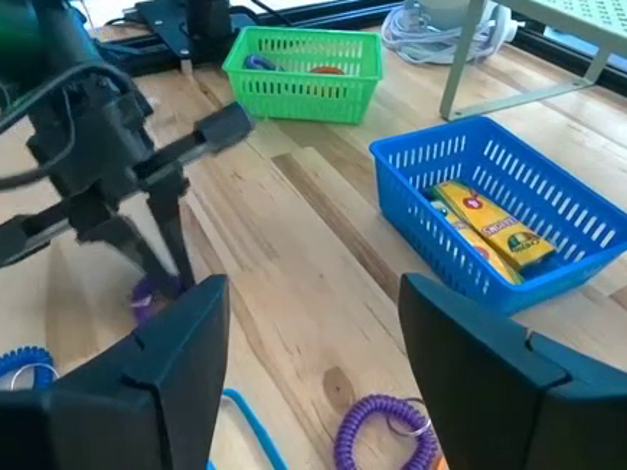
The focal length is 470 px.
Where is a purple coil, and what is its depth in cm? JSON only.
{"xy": [376, 404], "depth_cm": 25.1}
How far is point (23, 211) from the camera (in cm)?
37.8
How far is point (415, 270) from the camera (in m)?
0.333
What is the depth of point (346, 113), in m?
0.467
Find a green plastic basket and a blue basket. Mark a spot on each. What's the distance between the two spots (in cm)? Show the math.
Green plastic basket: at (290, 94), depth ≈ 45.8 cm
Blue basket: at (466, 152), depth ≈ 38.7 cm
Offset in the image plane ≈ 15.8 cm
Depth offset = 45.8 − 38.7 = 7.1 cm
Total distance = √(offset in the image plane² + depth offset²) = √(15.8² + 7.1²) = 17.3 cm
